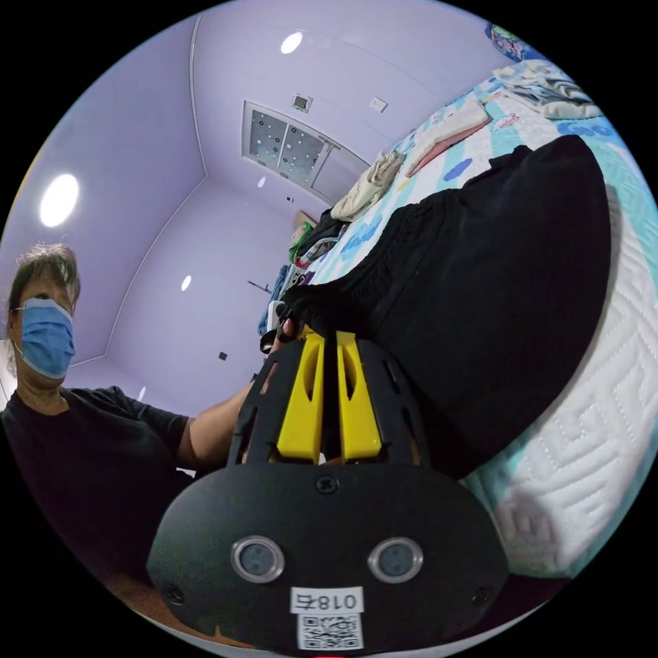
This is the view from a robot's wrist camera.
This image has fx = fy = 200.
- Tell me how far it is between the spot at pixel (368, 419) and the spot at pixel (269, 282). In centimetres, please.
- Close to 311.7 centimetres.
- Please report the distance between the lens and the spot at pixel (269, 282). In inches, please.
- Roughly 115.7 inches from the viewpoint.
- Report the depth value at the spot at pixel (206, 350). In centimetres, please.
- Somewhere near 272.6 centimetres.
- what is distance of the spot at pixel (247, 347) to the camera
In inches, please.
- Somewhere near 115.3 inches.
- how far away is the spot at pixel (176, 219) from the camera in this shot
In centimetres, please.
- 234.4 centimetres, roughly.
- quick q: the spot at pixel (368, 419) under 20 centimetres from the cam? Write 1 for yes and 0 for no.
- 1
